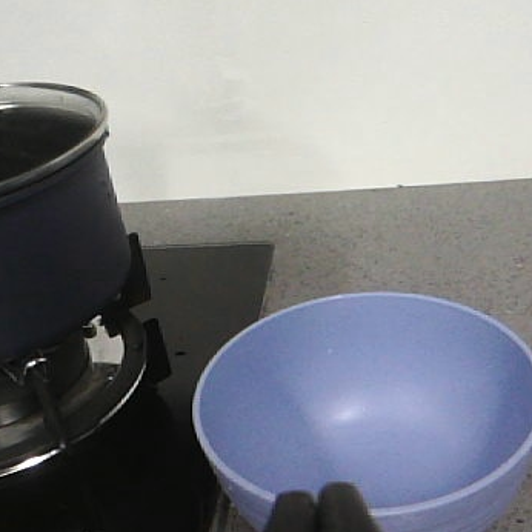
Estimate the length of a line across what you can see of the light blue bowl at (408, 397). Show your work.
Real size ≈ 14.7 cm
Opposite edges: (200, 378), (530, 458)
Apparent size = √((530 - 200)² + (458 - 378)²) = 340 px
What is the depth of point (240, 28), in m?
0.60
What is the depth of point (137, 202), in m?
0.69
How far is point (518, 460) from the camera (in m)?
0.28
